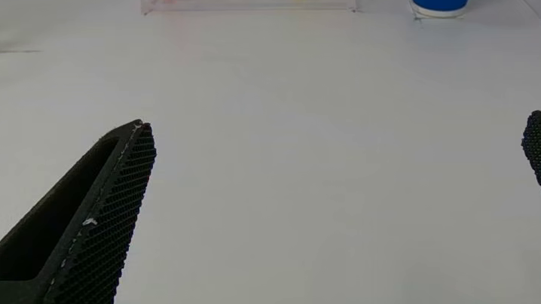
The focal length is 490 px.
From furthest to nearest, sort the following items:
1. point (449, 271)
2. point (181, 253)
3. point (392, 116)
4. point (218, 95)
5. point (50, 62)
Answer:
point (50, 62), point (218, 95), point (392, 116), point (181, 253), point (449, 271)

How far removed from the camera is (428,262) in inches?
10.21

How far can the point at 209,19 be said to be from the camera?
0.526 meters

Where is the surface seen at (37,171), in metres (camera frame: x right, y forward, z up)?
(-0.155, 0.337, -0.013)

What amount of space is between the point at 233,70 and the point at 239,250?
20.5cm

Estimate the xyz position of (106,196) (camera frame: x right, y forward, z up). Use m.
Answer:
(-0.032, 0.098, -0.009)

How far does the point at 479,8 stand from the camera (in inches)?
20.63

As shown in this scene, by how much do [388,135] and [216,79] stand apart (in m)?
0.158

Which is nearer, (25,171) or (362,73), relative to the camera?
(25,171)

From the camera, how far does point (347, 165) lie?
1.073 ft

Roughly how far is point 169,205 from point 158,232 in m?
0.023

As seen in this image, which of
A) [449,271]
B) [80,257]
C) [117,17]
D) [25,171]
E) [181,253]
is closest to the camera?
[80,257]

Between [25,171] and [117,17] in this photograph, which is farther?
[117,17]

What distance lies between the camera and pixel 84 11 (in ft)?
1.815

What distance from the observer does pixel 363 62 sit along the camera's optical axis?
43.6cm

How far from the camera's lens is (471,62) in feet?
1.413

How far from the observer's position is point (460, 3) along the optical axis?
496mm

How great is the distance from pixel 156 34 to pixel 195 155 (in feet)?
0.684

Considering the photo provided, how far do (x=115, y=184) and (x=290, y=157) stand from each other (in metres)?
0.238

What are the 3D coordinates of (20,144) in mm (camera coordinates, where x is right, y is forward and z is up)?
(-179, 363, 6)

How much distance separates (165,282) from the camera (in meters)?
0.259

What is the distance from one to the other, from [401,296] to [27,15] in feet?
1.653

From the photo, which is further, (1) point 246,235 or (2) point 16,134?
(2) point 16,134
